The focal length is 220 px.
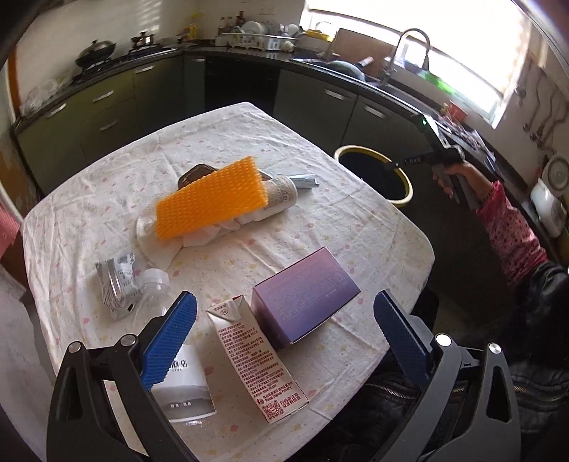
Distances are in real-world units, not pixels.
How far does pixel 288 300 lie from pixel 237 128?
0.412m

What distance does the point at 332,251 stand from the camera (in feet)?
0.954

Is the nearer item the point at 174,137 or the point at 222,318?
the point at 222,318

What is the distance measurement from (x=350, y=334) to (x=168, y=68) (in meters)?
1.727

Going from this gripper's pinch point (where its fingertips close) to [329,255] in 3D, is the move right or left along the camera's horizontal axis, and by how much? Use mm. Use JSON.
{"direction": "right", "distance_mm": 42}

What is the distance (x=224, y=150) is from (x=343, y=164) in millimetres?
337

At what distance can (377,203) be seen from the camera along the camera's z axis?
1.214 ft

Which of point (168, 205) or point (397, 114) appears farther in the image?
point (397, 114)

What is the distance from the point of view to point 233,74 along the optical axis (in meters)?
0.972

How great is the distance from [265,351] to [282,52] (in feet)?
4.836

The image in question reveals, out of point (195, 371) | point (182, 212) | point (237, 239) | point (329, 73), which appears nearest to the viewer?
point (195, 371)

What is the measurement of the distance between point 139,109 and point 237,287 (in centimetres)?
155.0

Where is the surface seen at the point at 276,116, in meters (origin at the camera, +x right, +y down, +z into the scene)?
(-0.031, -0.614, 1.020)

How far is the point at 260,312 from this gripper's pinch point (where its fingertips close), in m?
0.056

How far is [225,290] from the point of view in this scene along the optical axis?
0.774ft

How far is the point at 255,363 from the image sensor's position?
0.501 ft

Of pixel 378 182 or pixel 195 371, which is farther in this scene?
pixel 378 182

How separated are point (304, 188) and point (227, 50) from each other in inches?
49.32

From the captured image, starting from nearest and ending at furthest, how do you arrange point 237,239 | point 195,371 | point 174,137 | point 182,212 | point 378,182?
point 195,371
point 182,212
point 237,239
point 174,137
point 378,182

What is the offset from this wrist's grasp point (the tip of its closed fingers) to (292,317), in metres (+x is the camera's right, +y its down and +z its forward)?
(0.008, 0.027, 0.024)

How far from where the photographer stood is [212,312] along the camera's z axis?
0.169m

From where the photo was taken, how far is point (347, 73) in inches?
31.76

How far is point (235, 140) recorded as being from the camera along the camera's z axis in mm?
413

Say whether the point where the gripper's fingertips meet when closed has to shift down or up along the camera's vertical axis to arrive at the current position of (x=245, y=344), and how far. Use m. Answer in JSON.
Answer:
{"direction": "down", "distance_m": 0.055}

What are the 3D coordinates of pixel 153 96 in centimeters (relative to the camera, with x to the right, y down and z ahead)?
(-89.8, -95.8, 109.8)

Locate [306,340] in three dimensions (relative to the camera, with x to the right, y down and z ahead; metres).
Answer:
(0.026, 0.114, 0.216)

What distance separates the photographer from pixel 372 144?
817 mm
